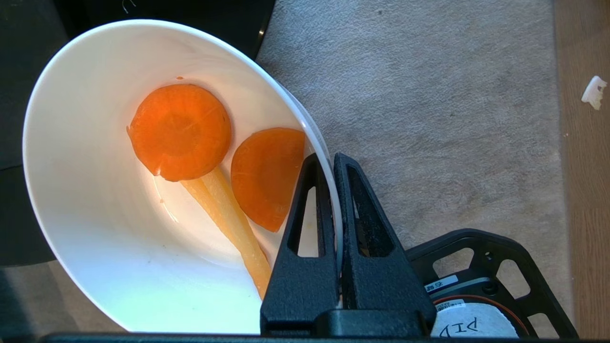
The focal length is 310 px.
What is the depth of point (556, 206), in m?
0.748
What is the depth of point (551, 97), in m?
0.686
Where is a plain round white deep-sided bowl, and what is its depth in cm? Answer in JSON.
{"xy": [149, 257], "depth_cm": 14.7}
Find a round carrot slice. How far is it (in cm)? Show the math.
Position in the image: (178, 130)
Endpoints: (146, 167), (215, 97)
Apparent span = √((215 - 146)² + (167 - 97)²) = 98 px
Physical span ≈ 4.4 cm
Depth = focal length × physical span / apparent span = 310 × 4.4 / 98 = 13.9 cm
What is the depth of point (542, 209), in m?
0.754
